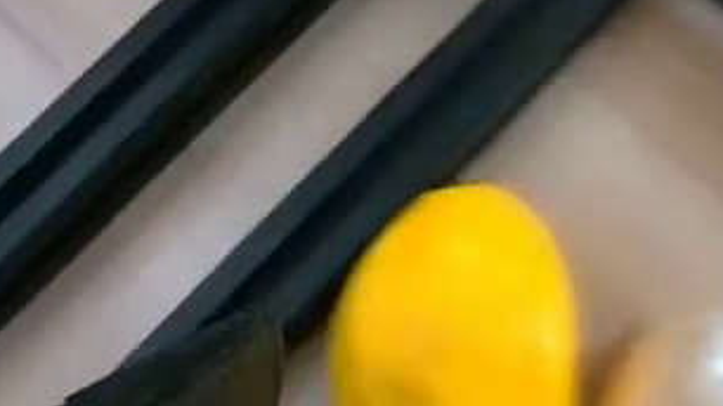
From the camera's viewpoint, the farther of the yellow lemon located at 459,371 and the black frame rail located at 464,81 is the black frame rail.
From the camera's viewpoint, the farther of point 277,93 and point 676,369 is point 277,93.
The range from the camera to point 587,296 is 6.5 in.
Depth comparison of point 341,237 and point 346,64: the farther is point 346,64.
